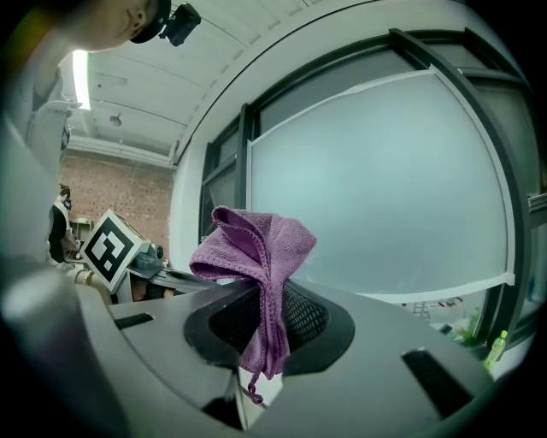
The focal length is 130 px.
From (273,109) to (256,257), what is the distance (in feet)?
5.15

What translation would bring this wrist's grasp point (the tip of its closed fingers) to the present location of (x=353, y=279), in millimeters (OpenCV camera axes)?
(390, 247, 426)

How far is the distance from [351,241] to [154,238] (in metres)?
2.93

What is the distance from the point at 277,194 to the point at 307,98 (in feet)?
2.90

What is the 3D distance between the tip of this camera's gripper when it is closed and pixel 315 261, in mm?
644

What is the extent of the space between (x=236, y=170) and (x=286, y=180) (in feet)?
1.62

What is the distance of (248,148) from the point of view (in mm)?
1133

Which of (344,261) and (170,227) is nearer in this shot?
(344,261)

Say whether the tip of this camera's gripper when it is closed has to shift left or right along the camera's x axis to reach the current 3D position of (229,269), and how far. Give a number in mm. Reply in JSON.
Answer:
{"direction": "left", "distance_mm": 24}

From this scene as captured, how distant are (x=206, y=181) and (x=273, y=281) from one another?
71.32 inches

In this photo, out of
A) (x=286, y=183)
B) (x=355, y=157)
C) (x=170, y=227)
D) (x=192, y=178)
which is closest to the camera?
(x=355, y=157)

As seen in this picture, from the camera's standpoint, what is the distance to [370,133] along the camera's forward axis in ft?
1.71

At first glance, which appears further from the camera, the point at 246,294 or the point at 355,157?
the point at 355,157

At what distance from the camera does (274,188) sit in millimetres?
925

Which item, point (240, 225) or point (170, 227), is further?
point (170, 227)

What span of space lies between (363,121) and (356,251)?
2.350ft

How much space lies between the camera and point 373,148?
514 mm

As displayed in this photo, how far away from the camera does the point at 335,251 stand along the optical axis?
612 millimetres

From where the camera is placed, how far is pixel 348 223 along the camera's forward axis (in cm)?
58.6

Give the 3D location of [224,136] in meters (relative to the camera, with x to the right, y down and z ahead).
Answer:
(-0.717, -1.164, 1.615)

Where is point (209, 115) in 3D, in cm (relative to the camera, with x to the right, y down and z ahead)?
(-82.5, -131.2, 129.9)

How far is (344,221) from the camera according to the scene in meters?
0.60

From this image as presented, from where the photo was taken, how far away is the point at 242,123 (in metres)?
1.14

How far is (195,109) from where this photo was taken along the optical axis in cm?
138.6

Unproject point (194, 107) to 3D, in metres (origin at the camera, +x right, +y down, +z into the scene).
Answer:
(-1.146, -1.582, 1.341)

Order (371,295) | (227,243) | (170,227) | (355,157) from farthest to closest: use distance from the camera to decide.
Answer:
(170,227)
(355,157)
(371,295)
(227,243)

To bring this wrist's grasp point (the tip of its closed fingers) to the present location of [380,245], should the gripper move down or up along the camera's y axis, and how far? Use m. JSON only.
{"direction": "down", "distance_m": 0.071}
